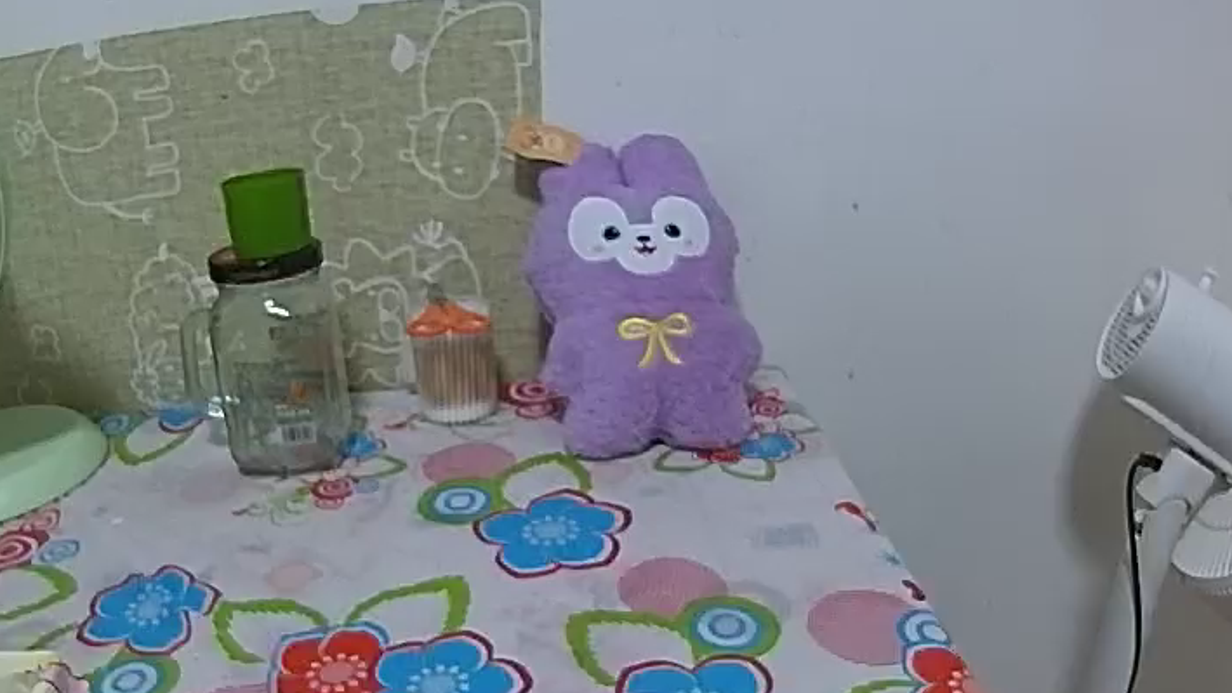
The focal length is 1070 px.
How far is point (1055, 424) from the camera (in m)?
0.828
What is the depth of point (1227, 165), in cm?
73.2
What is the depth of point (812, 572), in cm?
52.6
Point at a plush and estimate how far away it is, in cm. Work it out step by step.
Location: (645, 297)
Opposite edges: (542, 313), (738, 284)
Size in the image = √((738 - 542)² + (313 - 284)²) = 198 px
Physical size ≈ 12.7 cm
Distance from the camera = focal length · physical size / size in the image = 1070 · 12.7 / 198 = 68.6 cm
